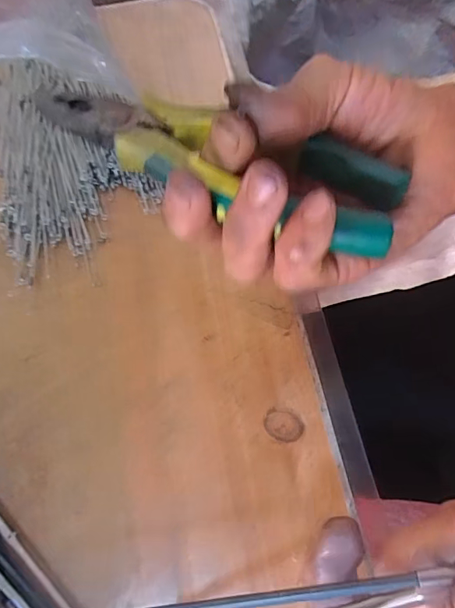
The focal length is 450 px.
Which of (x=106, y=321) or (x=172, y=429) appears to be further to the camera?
(x=106, y=321)

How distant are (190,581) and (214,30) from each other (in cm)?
36.3

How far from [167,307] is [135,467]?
92mm

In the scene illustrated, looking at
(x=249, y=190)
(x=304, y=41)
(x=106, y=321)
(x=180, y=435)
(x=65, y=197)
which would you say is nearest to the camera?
(x=249, y=190)

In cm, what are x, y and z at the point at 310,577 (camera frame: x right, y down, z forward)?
(3.9, 12.9, 19.6)

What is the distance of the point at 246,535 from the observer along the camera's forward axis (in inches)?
8.07

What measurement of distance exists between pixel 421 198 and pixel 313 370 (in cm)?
9.9

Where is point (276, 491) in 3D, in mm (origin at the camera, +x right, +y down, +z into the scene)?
(24, 95, 214)

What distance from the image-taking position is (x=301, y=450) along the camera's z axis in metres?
0.22

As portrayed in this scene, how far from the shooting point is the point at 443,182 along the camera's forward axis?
0.20 meters

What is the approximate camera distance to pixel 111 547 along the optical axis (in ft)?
0.67

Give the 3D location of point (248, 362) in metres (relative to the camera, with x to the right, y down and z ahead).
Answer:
(0.012, 0.035, 0.247)

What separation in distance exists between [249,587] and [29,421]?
14.0cm

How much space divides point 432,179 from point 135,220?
16.9 centimetres

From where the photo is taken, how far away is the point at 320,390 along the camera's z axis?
0.782 ft

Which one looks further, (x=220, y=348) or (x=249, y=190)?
(x=220, y=348)

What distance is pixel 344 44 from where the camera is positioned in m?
0.67

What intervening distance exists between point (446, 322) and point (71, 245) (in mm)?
270

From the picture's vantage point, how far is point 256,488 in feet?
0.70

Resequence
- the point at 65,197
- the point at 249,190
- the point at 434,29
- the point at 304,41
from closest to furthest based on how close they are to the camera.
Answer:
the point at 249,190 → the point at 65,197 → the point at 434,29 → the point at 304,41

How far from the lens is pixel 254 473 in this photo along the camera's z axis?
218 mm

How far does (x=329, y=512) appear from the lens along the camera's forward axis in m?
0.21
